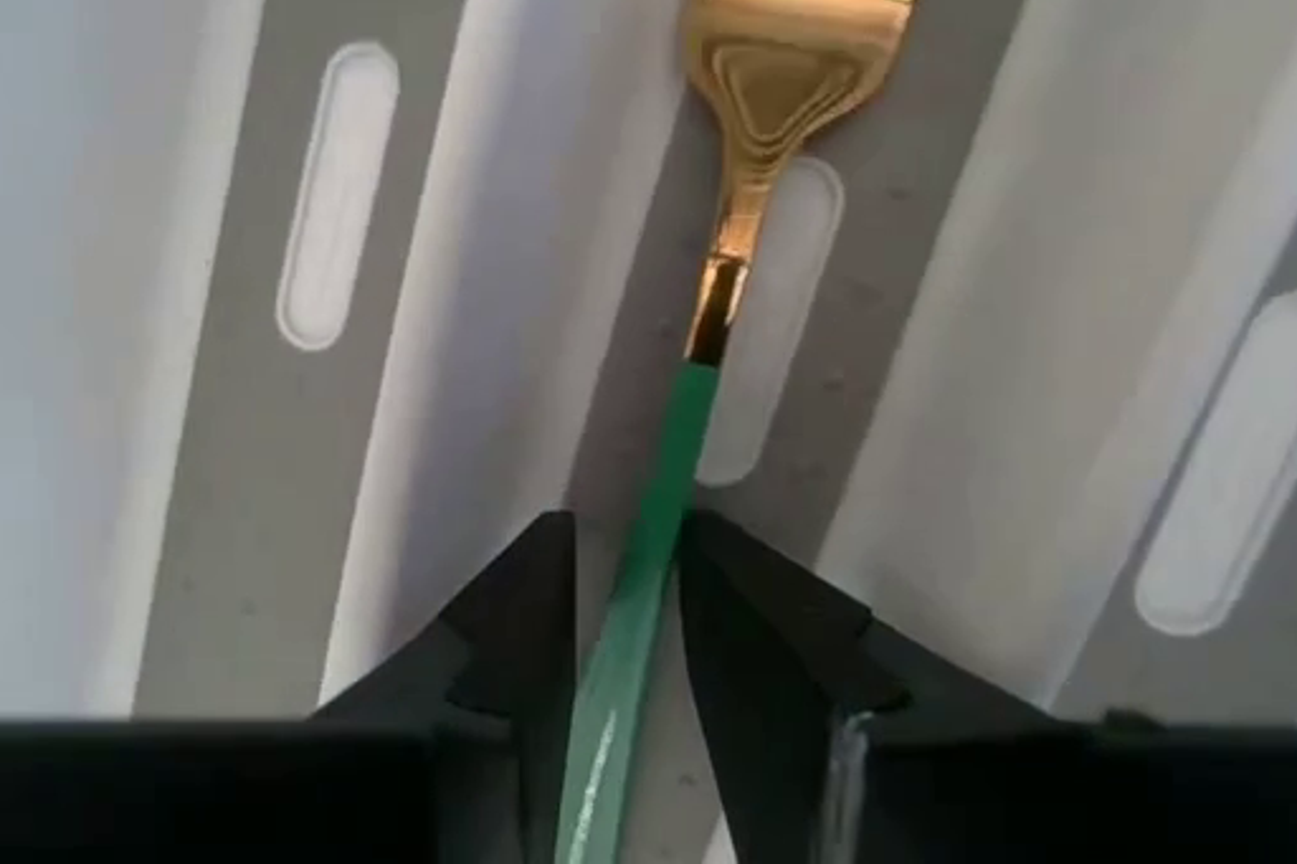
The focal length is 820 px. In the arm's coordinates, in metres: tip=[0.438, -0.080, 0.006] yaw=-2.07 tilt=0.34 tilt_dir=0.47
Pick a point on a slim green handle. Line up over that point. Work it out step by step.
Slim green handle: at (667, 470)
Going straight down, the gripper lands at: (636, 546)
Gap right in the image ≈ 0.005 m
Gap up in the image ≈ 0.012 m
Image right, in the arm's axes = (cos(yaw), sin(yaw)) = (cos(-2.07), sin(-2.07)) = (-0.479, -0.878)
Image up, in the arm's axes = (-sin(yaw), cos(yaw)) = (0.878, -0.479)
Move = gap right · image right + gap up · image up = 0.005 · (-0.479, -0.878) + 0.012 · (0.878, -0.479) = (0.008, -0.010) m
Goal = tip + move = (0.438, -0.080) + (0.008, -0.010) = (0.446, -0.090) m
Length of the move = √(0.008² + (-0.010)²) = 0.013 m
Lined up before the move (within 0.02 m)? 0.013 < 0.02, so yes
